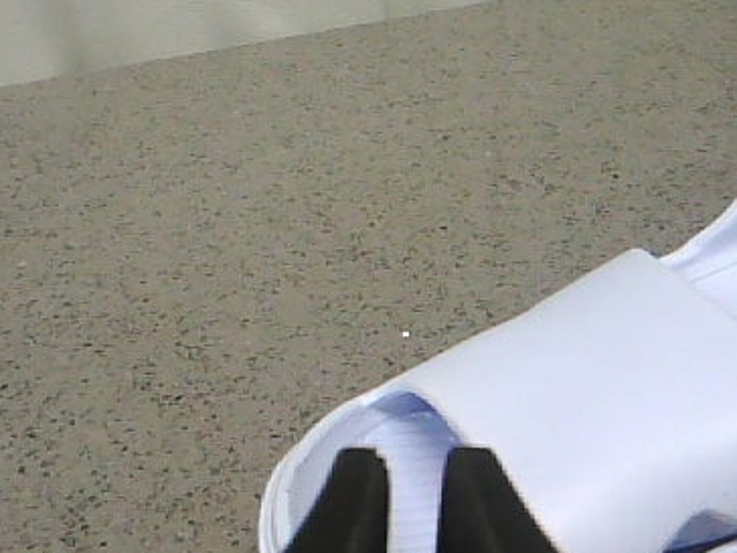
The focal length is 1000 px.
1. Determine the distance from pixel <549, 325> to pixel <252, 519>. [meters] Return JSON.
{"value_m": 0.101}
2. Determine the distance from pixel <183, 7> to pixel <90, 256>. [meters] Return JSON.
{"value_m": 0.211}
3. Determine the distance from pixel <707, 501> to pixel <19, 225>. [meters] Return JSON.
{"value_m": 0.314}
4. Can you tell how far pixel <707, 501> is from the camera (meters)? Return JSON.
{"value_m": 0.224}
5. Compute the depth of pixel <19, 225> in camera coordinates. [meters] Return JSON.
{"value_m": 0.432}
